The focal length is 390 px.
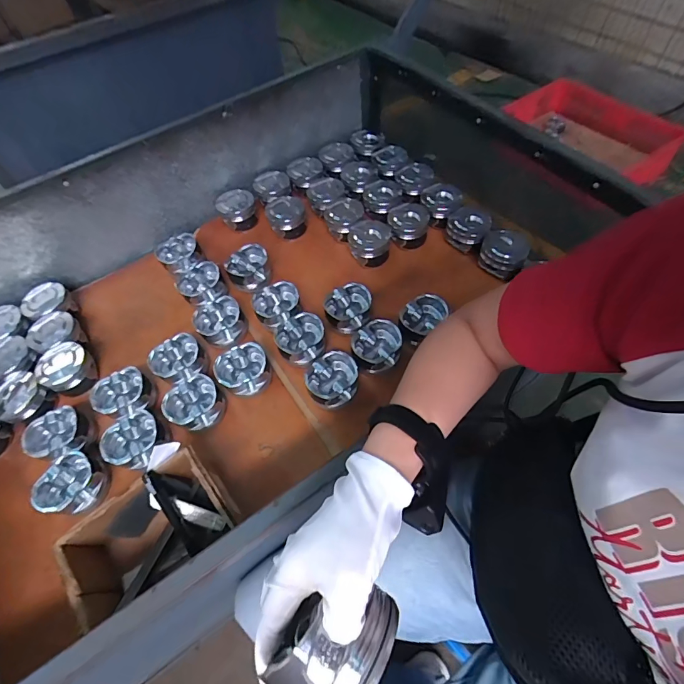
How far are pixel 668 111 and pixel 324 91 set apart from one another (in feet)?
4.722

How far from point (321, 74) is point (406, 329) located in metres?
0.572

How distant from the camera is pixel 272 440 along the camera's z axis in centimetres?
62.4

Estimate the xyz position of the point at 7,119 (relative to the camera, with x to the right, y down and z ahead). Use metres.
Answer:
(-0.988, -0.657, 1.155)

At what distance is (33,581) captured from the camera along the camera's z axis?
0.554m

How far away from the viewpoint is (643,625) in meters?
0.226

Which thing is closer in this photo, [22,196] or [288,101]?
[22,196]

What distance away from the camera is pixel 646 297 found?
194mm

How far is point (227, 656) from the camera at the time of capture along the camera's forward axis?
798mm

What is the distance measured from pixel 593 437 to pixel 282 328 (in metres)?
0.506

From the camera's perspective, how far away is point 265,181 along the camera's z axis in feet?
2.882

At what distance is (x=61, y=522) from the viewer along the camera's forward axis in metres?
0.591

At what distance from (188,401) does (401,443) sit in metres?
0.451

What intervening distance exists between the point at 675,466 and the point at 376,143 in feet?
2.954

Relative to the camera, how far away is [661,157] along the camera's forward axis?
144.5cm

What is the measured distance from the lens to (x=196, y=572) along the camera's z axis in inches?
14.00

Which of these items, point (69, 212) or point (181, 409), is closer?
point (181, 409)

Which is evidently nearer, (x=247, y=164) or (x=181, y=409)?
(x=181, y=409)

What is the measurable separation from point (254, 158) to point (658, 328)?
34.36 inches

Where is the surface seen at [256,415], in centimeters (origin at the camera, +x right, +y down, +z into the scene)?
(-14.0, 12.0, 64.1)

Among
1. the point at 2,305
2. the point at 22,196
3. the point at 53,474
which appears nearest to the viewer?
the point at 53,474

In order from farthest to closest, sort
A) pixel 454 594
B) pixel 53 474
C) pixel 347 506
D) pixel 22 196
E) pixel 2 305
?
pixel 2 305 → pixel 22 196 → pixel 53 474 → pixel 454 594 → pixel 347 506

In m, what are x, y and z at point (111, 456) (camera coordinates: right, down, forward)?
(-0.347, 0.172, 0.589)
